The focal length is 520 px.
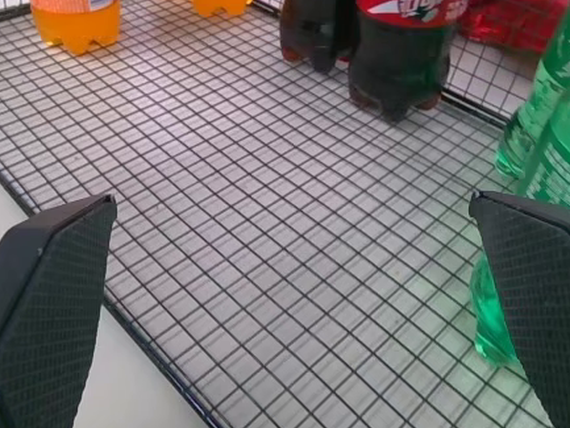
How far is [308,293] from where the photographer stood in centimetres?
24.1

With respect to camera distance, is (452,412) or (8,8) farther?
(8,8)

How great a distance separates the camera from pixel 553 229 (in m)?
0.081

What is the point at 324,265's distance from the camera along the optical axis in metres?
0.253

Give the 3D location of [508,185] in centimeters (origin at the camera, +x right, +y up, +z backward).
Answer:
(12.8, 1.7, -30.7)

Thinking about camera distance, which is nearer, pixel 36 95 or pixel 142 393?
pixel 142 393

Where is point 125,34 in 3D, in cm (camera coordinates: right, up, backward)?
(-12.5, 14.1, -39.5)

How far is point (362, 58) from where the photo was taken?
0.314 metres

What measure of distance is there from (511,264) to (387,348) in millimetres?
142

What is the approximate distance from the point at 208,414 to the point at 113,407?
35mm

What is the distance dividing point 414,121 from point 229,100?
12.2 centimetres

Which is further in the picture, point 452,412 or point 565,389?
point 452,412

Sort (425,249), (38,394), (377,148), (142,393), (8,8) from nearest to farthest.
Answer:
(38,394) → (142,393) → (425,249) → (377,148) → (8,8)

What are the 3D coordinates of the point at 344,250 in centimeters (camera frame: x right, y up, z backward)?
(2.9, -1.8, -26.2)

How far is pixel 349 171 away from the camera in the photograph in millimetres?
303

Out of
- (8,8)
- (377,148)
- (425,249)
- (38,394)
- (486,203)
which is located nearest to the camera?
(38,394)

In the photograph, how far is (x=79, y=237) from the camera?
0.267 feet

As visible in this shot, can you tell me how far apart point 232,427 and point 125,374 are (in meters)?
0.046

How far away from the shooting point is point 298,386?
0.685 feet

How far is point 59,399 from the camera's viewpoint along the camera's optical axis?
0.236 feet

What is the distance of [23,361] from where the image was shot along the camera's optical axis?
0.203ft

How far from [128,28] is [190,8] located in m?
0.061

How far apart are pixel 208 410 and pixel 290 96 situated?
221 mm
